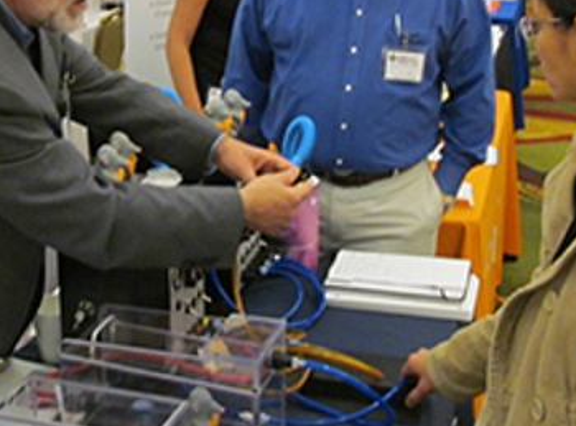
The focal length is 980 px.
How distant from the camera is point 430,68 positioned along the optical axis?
2.20 meters

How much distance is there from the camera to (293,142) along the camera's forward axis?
2007mm

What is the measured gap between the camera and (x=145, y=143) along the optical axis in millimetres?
1747

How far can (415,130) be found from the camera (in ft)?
7.32

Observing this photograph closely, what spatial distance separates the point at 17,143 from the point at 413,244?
1253 mm

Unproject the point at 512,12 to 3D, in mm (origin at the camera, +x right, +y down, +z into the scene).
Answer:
(1252, -1118, 5393)

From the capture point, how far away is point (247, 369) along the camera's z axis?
1.28 meters

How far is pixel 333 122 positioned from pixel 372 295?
55cm

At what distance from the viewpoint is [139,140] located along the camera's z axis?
1.75 meters

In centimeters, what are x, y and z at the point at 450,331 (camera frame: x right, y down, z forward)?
(28, 20, 168)

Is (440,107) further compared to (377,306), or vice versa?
(440,107)

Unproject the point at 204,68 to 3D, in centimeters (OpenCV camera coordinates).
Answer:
(-27, -47, 314)

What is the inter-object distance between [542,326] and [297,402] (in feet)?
1.43

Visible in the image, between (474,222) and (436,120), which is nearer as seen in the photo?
(436,120)

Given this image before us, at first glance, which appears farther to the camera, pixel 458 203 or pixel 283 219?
pixel 458 203

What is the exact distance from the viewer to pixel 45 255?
1.48 metres

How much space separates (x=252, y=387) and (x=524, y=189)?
405 centimetres

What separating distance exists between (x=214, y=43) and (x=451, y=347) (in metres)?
1.90

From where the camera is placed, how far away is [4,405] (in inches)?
48.0

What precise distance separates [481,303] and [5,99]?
176cm

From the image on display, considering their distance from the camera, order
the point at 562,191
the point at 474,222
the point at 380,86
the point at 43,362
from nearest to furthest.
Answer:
the point at 562,191 < the point at 43,362 < the point at 380,86 < the point at 474,222

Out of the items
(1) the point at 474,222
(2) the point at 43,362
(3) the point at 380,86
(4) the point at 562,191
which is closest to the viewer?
(4) the point at 562,191

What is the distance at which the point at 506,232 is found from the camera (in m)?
3.99
